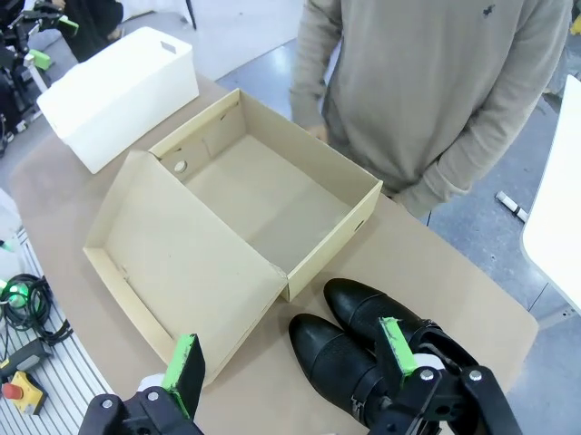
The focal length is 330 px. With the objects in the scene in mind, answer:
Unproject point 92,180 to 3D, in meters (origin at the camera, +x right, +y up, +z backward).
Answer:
(-0.447, 0.098, -0.659)

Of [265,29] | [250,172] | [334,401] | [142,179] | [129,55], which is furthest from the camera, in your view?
[265,29]

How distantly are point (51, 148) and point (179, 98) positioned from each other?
394mm

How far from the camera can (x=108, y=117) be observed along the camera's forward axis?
595 millimetres

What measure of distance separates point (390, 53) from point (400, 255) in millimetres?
346

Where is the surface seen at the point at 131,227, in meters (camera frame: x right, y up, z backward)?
(-0.278, -0.007, -0.539)

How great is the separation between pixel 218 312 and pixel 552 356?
1.690 meters

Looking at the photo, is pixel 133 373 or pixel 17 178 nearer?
pixel 133 373

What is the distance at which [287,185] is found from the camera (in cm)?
63.2

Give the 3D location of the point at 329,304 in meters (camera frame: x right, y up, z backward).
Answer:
(0.063, -0.124, -0.504)

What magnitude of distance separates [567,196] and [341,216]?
1.988 feet

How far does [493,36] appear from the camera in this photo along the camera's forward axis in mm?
350

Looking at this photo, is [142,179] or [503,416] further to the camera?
[142,179]

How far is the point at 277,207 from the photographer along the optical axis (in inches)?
24.04

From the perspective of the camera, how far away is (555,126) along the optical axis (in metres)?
1.968

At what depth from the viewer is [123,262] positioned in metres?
0.550

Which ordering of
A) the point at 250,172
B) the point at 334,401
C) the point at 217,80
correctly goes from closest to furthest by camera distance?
the point at 334,401
the point at 250,172
the point at 217,80

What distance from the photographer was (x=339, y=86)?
0.652 metres

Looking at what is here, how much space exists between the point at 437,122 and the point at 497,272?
127.1 cm

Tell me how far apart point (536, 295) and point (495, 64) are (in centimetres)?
149.9

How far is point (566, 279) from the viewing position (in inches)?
20.27

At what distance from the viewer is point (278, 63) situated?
7.838 ft
